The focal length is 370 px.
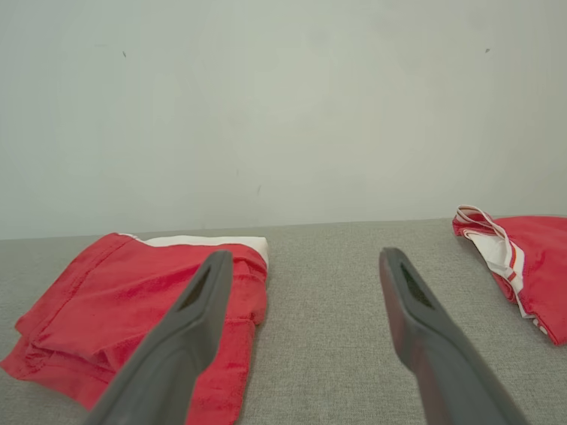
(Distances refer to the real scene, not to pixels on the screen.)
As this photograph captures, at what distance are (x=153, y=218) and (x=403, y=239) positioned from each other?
20.06 inches

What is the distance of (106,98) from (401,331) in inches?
28.03

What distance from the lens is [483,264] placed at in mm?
345

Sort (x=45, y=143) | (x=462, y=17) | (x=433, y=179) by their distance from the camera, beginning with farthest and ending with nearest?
(x=45, y=143), (x=433, y=179), (x=462, y=17)

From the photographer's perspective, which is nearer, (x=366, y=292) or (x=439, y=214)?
(x=366, y=292)

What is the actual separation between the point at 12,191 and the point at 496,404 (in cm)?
91.5

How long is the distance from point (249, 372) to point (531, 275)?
23.3 cm

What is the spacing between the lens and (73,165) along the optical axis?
731 millimetres

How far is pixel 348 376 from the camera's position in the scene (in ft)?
0.789

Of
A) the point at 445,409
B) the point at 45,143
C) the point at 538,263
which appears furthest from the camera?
the point at 45,143

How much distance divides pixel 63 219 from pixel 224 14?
0.503 metres

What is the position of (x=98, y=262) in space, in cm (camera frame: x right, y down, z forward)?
(-15.3, 4.2, 31.7)

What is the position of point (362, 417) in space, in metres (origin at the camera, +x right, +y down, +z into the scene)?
(0.048, 0.126, 0.211)

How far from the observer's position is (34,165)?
0.743 metres

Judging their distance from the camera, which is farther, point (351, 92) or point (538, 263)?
point (351, 92)

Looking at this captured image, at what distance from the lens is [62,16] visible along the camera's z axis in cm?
64.3

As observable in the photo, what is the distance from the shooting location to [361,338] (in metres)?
0.270

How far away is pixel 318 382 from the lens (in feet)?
0.785

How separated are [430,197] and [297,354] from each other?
0.470 m

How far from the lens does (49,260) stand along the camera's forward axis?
0.466 meters

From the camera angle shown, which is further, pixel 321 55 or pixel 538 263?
pixel 321 55

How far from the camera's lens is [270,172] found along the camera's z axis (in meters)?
0.673

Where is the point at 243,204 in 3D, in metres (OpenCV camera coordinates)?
(-0.073, -0.014, 0.702)
